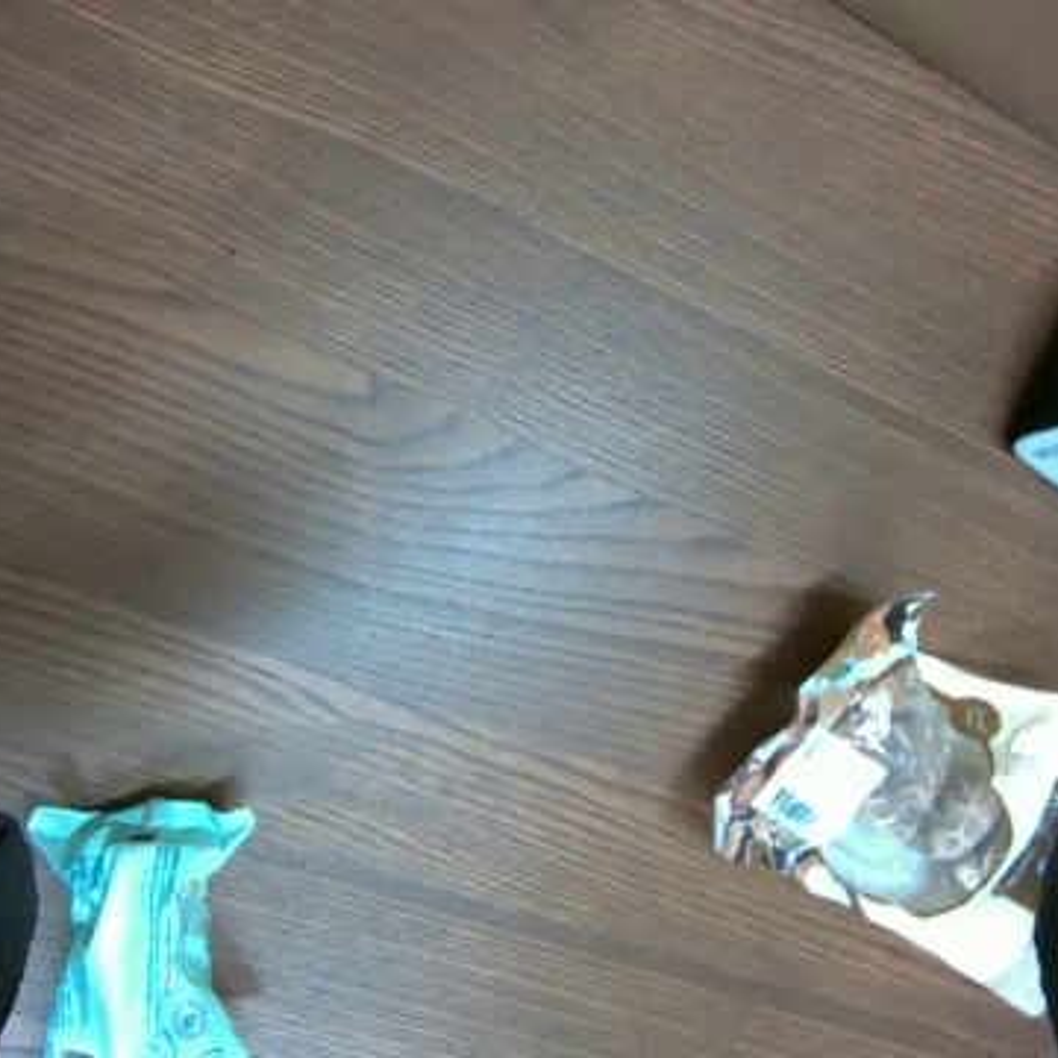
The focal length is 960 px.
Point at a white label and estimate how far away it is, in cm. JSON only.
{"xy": [827, 780], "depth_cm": 40.4}
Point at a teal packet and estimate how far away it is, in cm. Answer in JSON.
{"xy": [136, 856], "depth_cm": 34.0}
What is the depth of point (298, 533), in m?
0.391
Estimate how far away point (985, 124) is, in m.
0.482
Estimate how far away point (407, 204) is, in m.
0.399
